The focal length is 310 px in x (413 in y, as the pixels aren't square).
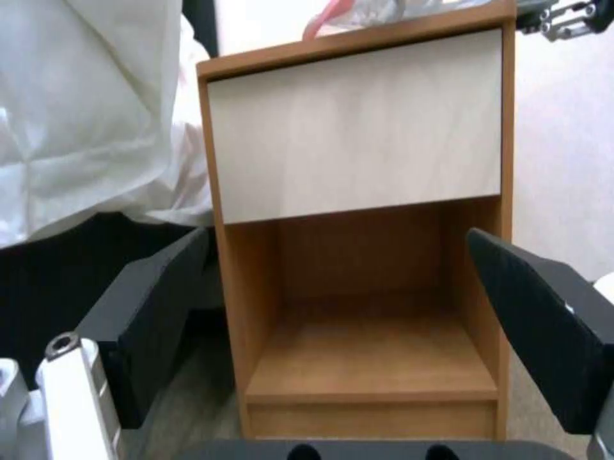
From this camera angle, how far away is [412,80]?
369mm

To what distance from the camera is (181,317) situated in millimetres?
103

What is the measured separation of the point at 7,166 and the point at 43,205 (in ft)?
0.109

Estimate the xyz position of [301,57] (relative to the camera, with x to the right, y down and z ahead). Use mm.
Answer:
(-7, -156, 376)

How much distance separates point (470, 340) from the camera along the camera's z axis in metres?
0.521

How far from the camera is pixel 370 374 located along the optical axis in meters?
0.493

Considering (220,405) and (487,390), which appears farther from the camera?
(220,405)

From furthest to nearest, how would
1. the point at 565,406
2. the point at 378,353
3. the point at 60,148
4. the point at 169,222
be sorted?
the point at 378,353 → the point at 169,222 → the point at 60,148 → the point at 565,406

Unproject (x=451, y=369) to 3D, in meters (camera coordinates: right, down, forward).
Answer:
(0.219, 0.160, 0.472)

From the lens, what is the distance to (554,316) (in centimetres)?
7.8

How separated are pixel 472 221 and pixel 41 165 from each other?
1.712 feet

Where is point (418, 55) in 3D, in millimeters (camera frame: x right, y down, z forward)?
(130, -154, 363)

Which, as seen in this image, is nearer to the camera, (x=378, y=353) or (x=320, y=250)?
(x=378, y=353)

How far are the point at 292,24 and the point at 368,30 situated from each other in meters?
0.392

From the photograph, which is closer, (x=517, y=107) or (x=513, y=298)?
(x=513, y=298)

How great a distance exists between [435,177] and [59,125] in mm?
380

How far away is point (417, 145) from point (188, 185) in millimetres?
325

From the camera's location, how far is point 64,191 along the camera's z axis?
24.7 centimetres

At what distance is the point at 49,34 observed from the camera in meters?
0.221

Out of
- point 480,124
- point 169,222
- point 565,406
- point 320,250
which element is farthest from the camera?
point 320,250

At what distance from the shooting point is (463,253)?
1.768 ft

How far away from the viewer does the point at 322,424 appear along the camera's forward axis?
48.7 cm

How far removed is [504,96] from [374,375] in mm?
340
